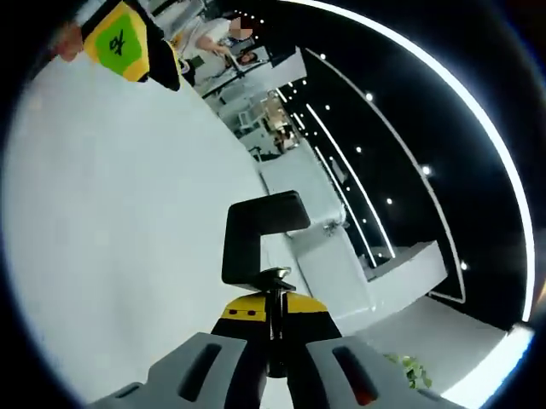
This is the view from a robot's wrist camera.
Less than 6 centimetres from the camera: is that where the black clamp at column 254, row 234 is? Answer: no
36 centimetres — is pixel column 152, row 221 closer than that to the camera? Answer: yes
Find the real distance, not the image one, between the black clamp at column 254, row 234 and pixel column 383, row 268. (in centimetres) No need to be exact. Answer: 318 centimetres
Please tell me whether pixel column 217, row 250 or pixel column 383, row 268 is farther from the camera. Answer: pixel column 383, row 268
